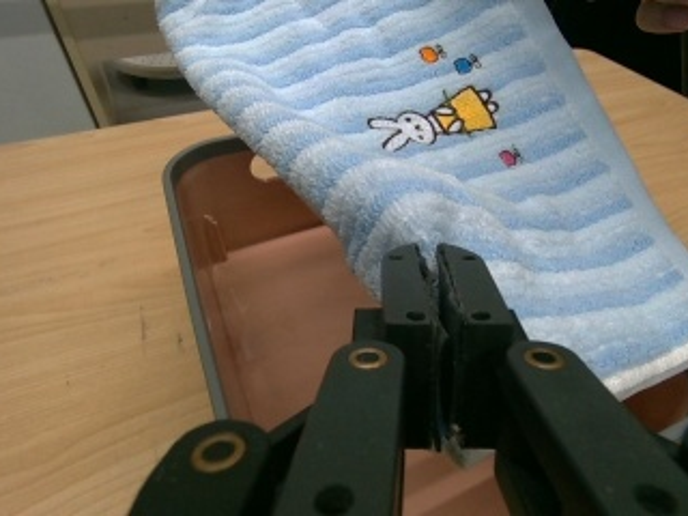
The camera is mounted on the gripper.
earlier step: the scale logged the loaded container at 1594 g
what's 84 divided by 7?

12

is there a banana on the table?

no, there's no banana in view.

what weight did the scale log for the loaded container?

1594 g

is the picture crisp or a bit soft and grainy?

a bit soft and grainy

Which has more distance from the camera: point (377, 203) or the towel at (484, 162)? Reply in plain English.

The towel at (484, 162) is more distant.

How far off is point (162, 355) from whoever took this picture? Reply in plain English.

The camera is 298 millimetres from point (162, 355).

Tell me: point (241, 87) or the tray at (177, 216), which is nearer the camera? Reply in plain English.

Point (241, 87) is in front.

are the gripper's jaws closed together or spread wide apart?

closed together

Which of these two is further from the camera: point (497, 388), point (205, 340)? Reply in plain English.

Point (205, 340) is the farther one.

